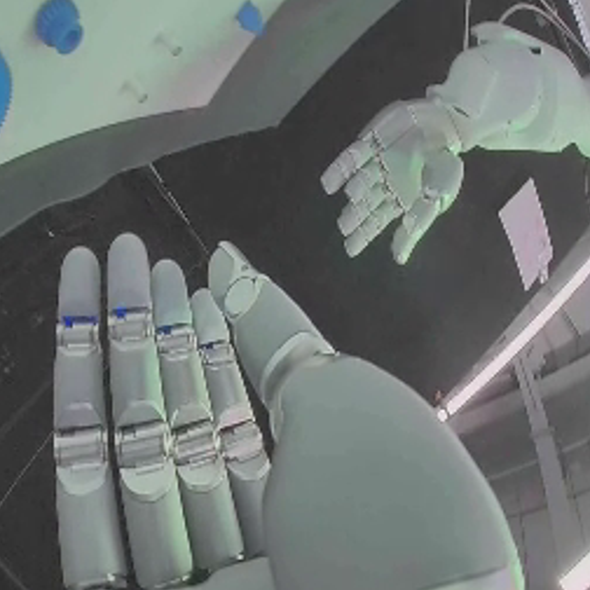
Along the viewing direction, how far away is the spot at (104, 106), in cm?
22.7

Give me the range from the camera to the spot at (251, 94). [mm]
507

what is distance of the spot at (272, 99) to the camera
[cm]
62.0

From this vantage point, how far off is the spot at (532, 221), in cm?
110.6

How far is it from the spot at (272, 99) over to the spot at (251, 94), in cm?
12.7

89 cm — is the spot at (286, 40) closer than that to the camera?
yes

